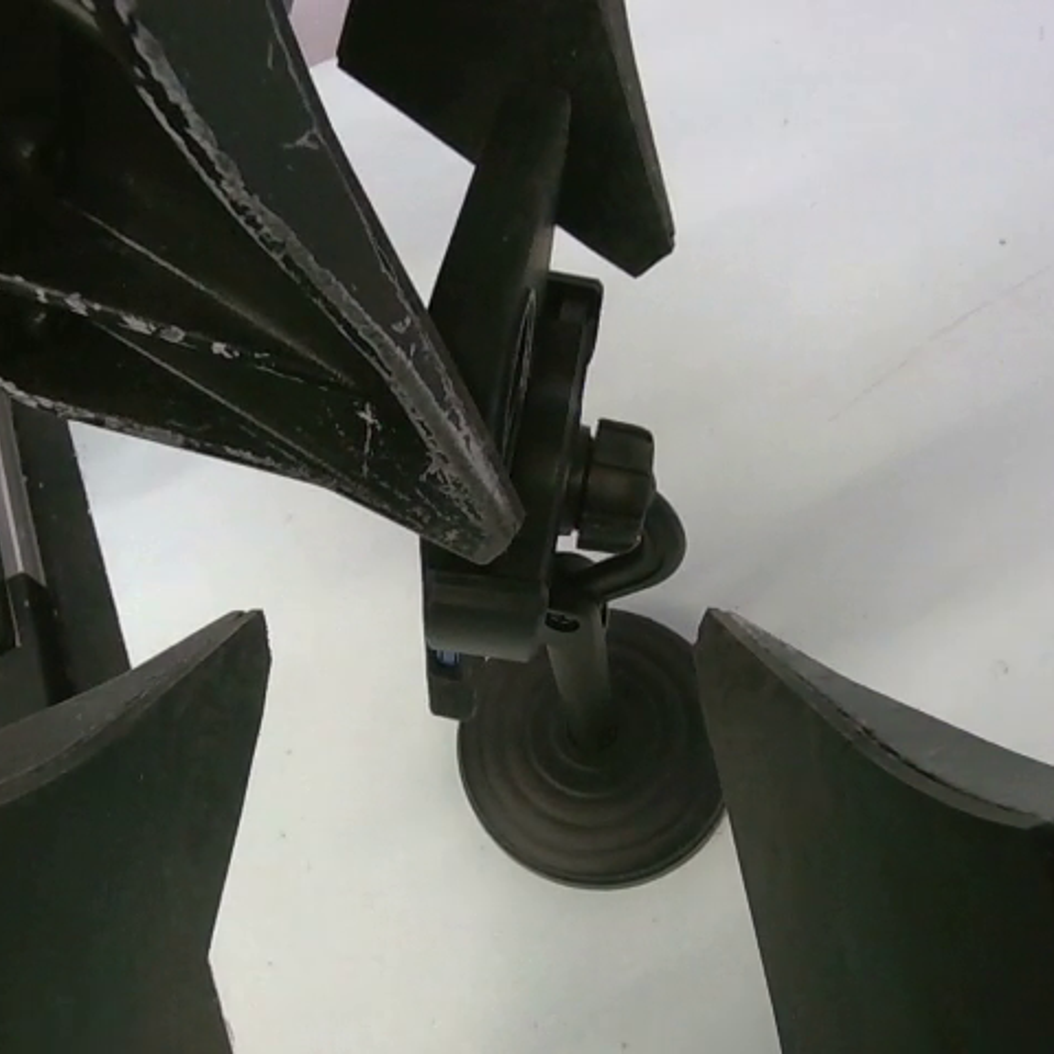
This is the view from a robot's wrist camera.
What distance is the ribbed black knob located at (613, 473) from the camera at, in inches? about 6.6 inches
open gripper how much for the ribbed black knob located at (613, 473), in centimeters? about 1.5 centimeters
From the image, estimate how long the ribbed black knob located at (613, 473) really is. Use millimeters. about 26 millimeters
